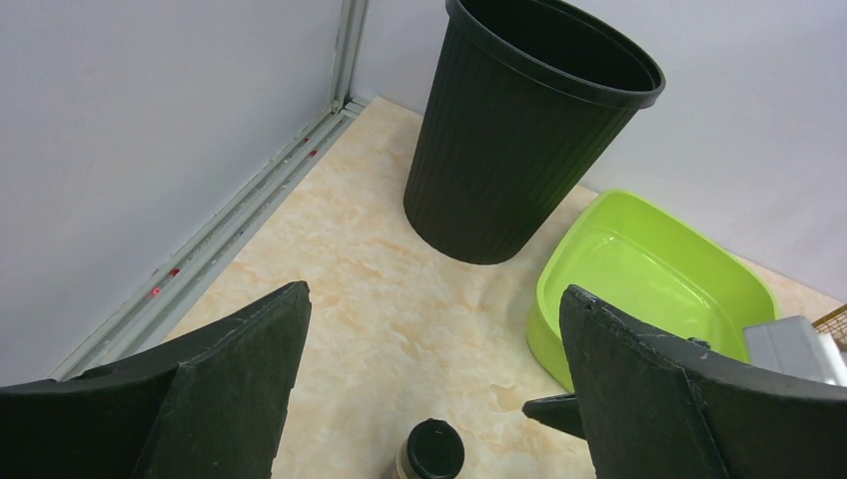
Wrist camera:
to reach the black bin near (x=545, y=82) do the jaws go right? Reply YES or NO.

YES

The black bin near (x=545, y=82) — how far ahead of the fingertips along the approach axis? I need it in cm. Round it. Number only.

25

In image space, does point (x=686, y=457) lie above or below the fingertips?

below

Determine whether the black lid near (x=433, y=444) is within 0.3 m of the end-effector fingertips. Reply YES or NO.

YES

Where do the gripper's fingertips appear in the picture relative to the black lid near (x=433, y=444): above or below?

above

